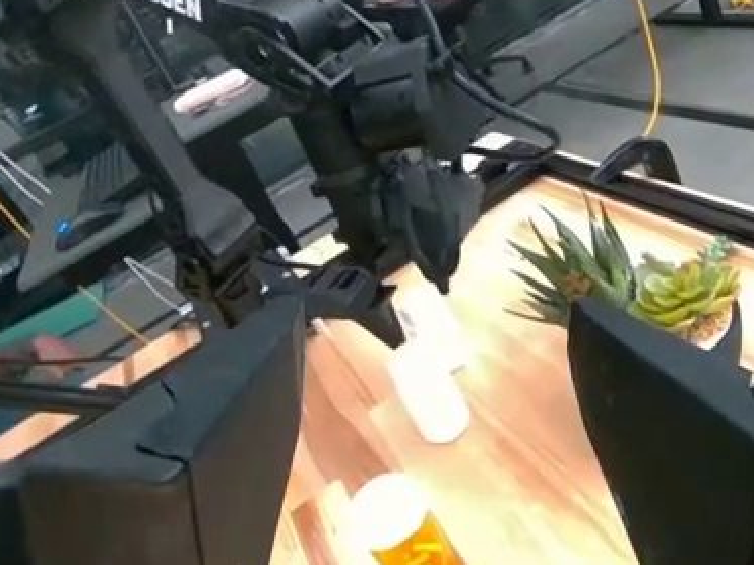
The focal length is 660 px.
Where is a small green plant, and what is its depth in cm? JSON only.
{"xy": [689, 289], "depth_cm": 39.6}
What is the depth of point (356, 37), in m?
0.450
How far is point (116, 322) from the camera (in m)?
2.967
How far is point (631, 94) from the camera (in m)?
2.860
